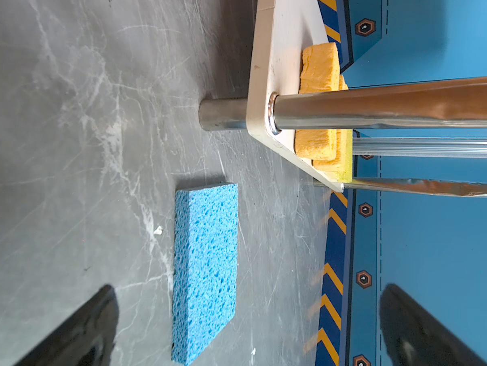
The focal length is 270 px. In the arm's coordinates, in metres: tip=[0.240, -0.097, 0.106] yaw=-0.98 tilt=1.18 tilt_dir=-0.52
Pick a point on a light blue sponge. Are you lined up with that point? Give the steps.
Light blue sponge: at (207, 207)
Going straight down, the gripper lands at: (67, 253)
Gap right in the image ≈ 0.102 m
Gap up in the image ≈ 0.001 m
Image right, in the arm's axes = (cos(yaw), sin(yaw)) = (cos(-0.98), sin(-0.98)) = (0.557, -0.830)
Image up, in the arm's axes = (-sin(yaw), cos(yaw)) = (0.830, 0.557)
Move = gap right × image right + gap up × image up = 0.102 × (0.557, -0.830) + 0.001 × (0.830, 0.557) = (0.058, -0.084) m
Target = tip + move = (0.240, -0.097) + (0.058, -0.084) = (0.298, -0.181) m
Length of the move = √(0.058² + (-0.084)²) = 0.102 m
Lined up (within 0.02 m)? 0.102 ≥ 0.02, so no
